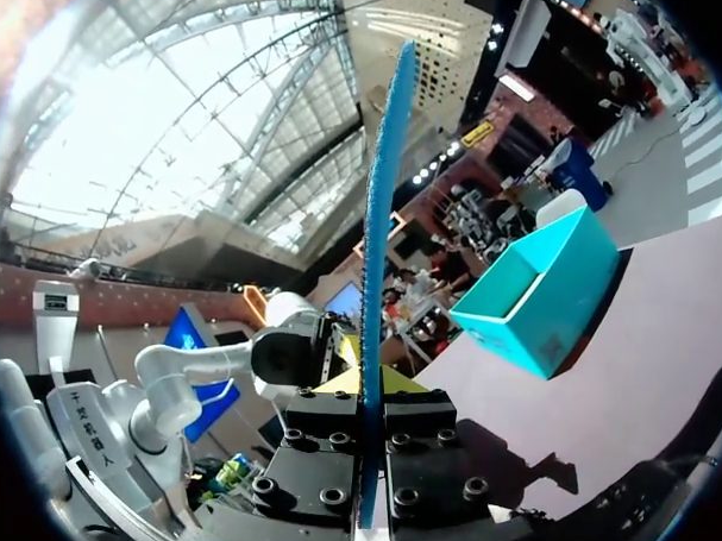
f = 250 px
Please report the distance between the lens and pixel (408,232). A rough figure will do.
682 cm
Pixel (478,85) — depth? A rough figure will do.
454 cm
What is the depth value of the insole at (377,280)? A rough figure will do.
8 cm
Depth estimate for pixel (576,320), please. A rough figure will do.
30 cm
